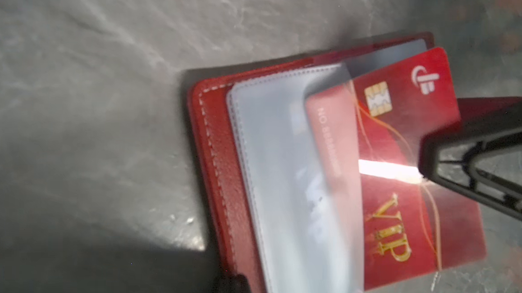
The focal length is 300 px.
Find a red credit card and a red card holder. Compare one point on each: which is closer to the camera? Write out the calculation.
Red credit card: pixel (372, 116), depth ≈ 11.9 cm
Red card holder: pixel (206, 97), depth ≈ 9.1 cm
Compare the depths: 9.1 < 11.9
Closer to the camera: red card holder
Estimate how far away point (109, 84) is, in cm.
8.2
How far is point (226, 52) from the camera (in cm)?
10.4
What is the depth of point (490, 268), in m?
0.26
